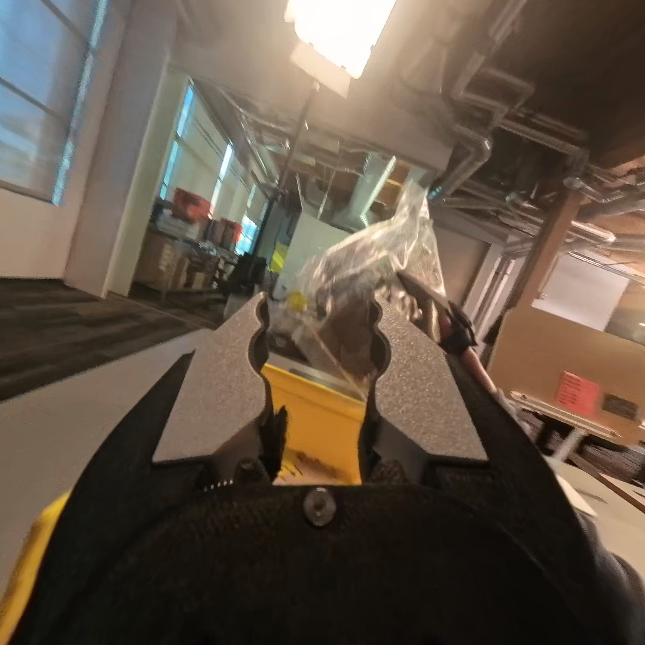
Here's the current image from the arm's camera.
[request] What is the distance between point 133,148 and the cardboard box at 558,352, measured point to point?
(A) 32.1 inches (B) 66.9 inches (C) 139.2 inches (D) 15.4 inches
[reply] C
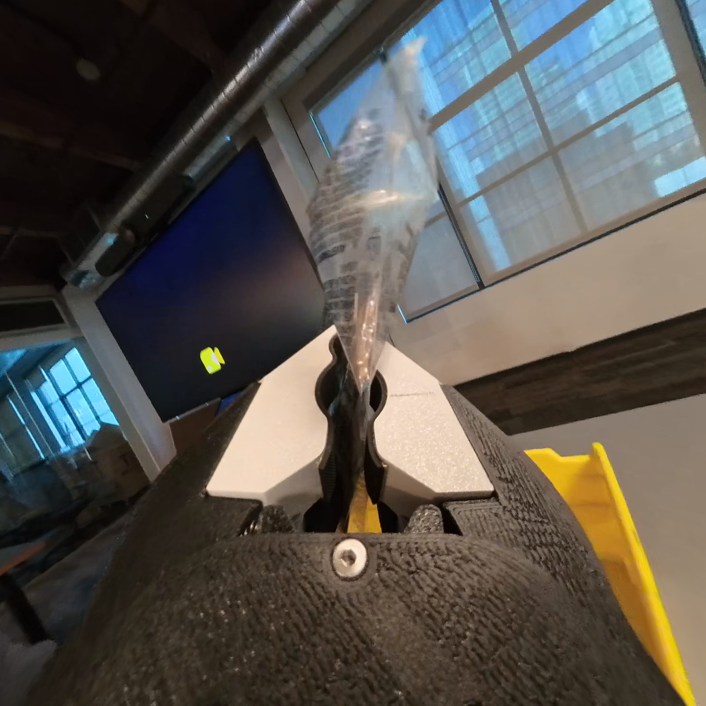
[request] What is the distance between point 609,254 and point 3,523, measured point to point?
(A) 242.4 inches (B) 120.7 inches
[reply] A
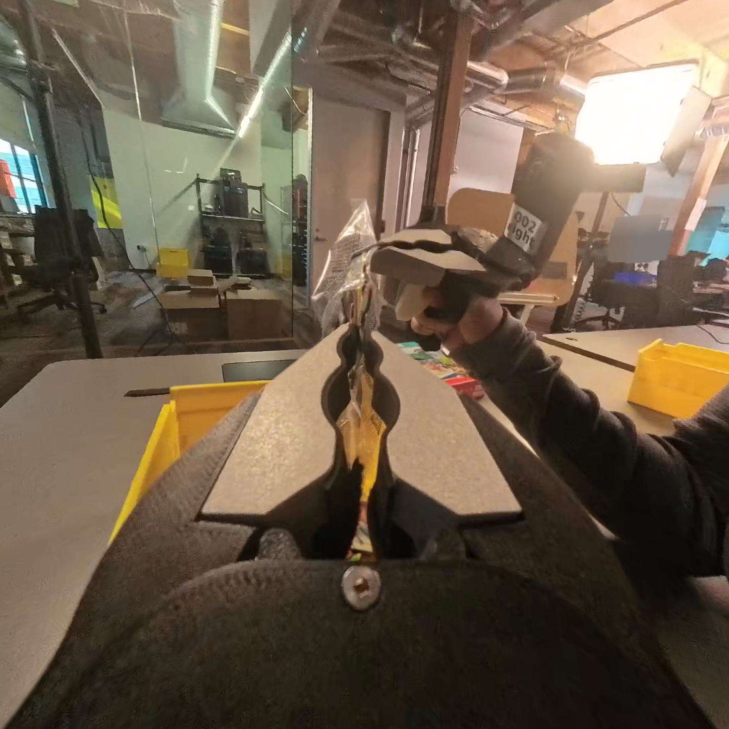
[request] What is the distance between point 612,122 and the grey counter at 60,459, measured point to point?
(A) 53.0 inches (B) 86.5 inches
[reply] A
